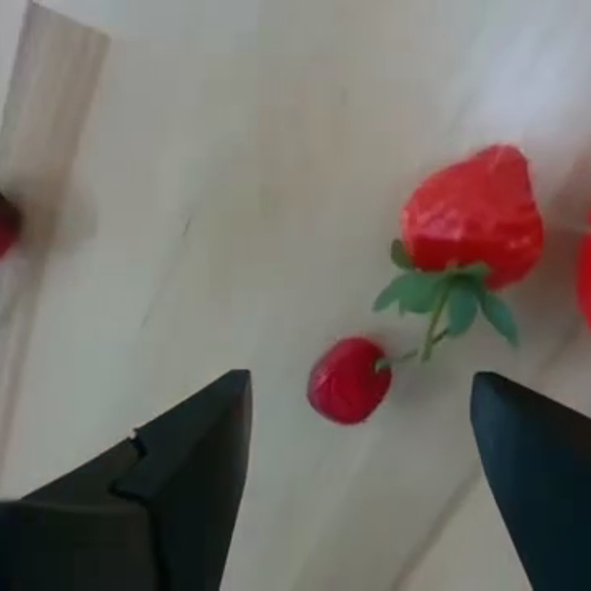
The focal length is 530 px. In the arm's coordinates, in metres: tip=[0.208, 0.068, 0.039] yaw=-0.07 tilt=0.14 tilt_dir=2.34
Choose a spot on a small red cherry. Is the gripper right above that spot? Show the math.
Small red cherry: pixel (348, 380)
Going straight down, the gripper lands at: (366, 333)
Error right in the image ~ -0.004 m
Error up in the image ~ -0.010 m
Image right, in the arm's axes = (cos(yaw), sin(yaw)) = (cos(-0.07), sin(-0.07)) = (0.998, -0.070)
Image up, in the arm's axes = (-sin(yaw), cos(yaw)) = (0.070, 0.998)
Move = error right * image right + error up * image up = -0.004 * (0.998, -0.070) + (-0.010) * (0.070, 0.998) = (-0.005, -0.010) m
New position = tip + move = (0.208, 0.068) + (-0.005, -0.010) = (0.203, 0.058) m
Length of the move = sqrt((-0.005)**2 + (-0.010)**2) = 0.011 m
Lined up (within 0.02 m)? 0.011 < 0.02, so yes
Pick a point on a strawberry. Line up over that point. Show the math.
Strawberry: pixel (471, 214)
Going straight down, the gripper lands at: (366, 333)
Error right in the image ~ 0.022 m
Error up in the image ~ 0.035 m
Image right, in the arm's axes = (cos(yaw), sin(yaw)) = (cos(-0.07), sin(-0.07)) = (0.998, -0.070)
Image up, in the arm's axes = (-sin(yaw), cos(yaw)) = (0.070, 0.998)
Move = error right * image right + error up * image up = 0.022 * (0.998, -0.070) + 0.035 * (0.070, 0.998) = (0.024, 0.033) m
New position = tip + move = (0.208, 0.068) + (0.024, 0.033) = (0.232, 0.101) m
Length of the move = sqrt(0.024**2 + 0.033**2) = 0.041 m
Lined up already (within 0.02 m)? 0.041 >= 0.02, so no
